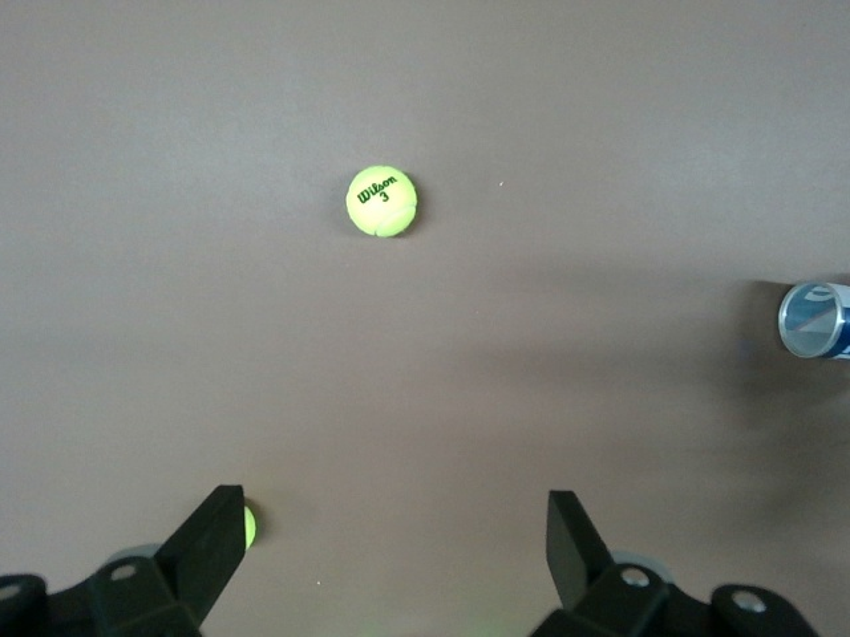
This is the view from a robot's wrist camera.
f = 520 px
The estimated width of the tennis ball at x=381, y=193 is 0.067 metres.
